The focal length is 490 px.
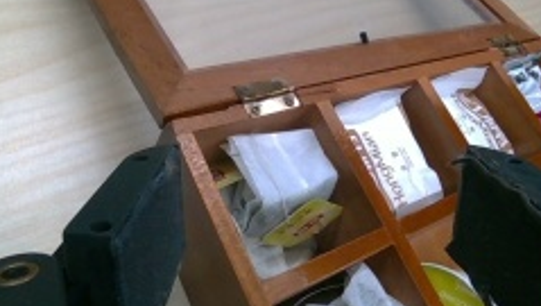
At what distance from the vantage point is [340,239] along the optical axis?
7.90 inches

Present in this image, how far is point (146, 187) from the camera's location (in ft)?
0.273

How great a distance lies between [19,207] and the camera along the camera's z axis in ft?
0.607

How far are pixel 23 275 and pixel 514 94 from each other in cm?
26.0

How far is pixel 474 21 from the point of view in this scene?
1.040 feet

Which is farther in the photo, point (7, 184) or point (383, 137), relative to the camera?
point (383, 137)

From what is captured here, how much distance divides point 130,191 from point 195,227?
91 millimetres

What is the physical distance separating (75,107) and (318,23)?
0.157 m

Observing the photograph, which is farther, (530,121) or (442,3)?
(442,3)

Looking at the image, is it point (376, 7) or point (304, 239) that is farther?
point (376, 7)

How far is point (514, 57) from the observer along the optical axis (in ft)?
0.924

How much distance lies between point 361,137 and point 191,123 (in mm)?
85

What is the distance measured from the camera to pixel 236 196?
0.615ft

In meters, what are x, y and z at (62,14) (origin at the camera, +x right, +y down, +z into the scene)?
(-0.098, -0.065, 0.233)

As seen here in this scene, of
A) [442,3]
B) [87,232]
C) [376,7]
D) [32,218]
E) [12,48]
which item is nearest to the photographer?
[87,232]

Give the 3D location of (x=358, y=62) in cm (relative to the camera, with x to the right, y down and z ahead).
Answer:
(4.1, -4.2, 22.7)

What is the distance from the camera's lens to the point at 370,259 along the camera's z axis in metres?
0.188

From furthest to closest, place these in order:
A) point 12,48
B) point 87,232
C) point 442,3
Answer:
point 442,3, point 12,48, point 87,232

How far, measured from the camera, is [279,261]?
191 millimetres

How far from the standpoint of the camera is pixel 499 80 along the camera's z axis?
265 mm

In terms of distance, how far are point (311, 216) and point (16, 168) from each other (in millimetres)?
115

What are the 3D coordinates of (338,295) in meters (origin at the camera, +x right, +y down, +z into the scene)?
(0.026, 0.054, 0.186)

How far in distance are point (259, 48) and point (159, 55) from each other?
94mm
